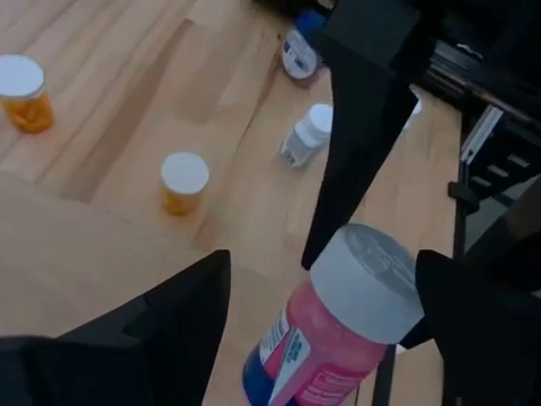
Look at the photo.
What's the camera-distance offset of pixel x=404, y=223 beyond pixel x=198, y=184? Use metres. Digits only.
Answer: 0.146
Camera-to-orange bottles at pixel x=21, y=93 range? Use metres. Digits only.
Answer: 0.336
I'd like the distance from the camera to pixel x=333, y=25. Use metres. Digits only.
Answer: 0.101
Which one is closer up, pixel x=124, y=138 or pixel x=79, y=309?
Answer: pixel x=79, y=309
